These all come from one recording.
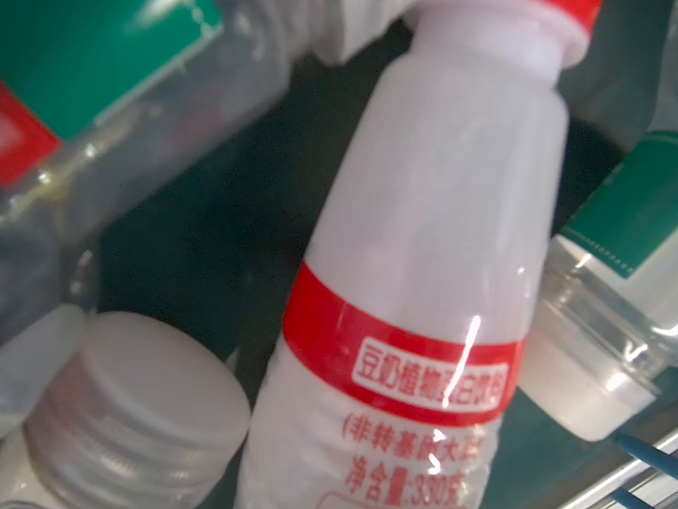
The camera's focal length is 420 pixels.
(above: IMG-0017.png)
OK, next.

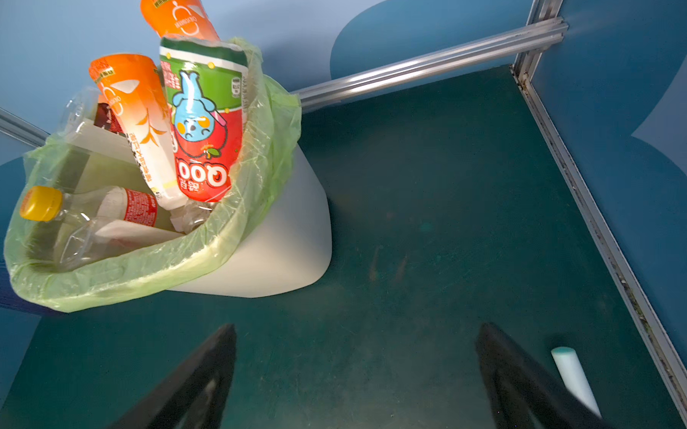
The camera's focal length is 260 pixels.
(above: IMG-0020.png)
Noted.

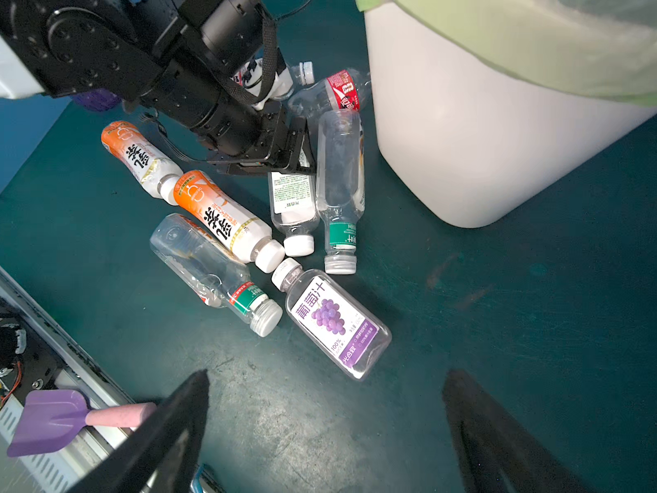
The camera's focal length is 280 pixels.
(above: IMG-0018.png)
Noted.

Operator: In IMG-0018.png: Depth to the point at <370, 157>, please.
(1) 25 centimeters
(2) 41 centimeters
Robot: 2
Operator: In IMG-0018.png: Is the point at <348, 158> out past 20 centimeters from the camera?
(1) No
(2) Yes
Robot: 2
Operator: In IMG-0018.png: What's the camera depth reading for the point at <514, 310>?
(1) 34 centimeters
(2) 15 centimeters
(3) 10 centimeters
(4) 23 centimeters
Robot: 1
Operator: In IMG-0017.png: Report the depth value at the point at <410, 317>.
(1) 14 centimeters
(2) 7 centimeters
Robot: 2
